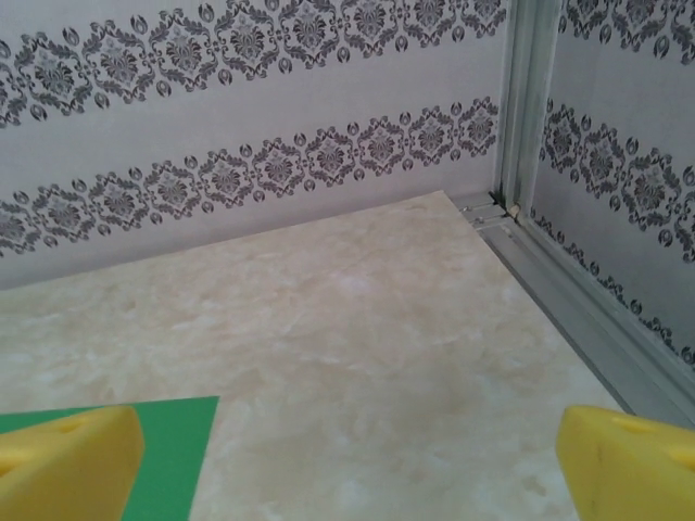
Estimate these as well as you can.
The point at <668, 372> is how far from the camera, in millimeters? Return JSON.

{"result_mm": 309}

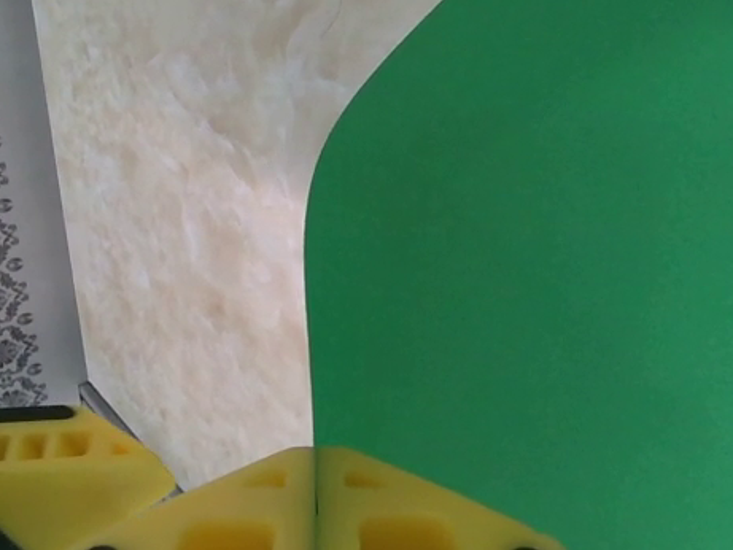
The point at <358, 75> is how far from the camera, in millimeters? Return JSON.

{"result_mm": 232}

